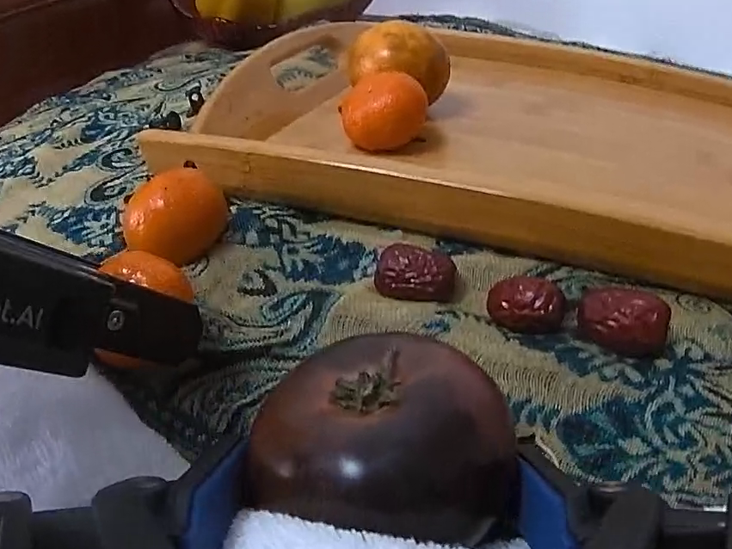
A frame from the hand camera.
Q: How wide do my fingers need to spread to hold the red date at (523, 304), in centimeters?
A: For the red date at (523, 304), the width is 2.6 cm.
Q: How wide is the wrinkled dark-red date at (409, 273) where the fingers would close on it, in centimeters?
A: The wrinkled dark-red date at (409, 273) has a width of 1.8 cm.
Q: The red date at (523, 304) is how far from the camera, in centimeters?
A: In camera coordinates, the red date at (523, 304) has a depth of 19.8 cm.
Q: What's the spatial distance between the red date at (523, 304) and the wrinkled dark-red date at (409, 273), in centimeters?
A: Straight-line distance, the red date at (523, 304) to the wrinkled dark-red date at (409, 273): 4.0 cm.
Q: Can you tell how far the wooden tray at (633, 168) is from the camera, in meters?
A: The z-distance from the camera to the wooden tray at (633, 168) is 0.289 m.
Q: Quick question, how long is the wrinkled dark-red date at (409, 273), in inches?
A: The estimated length of the wrinkled dark-red date at (409, 273) is 1.1 in.
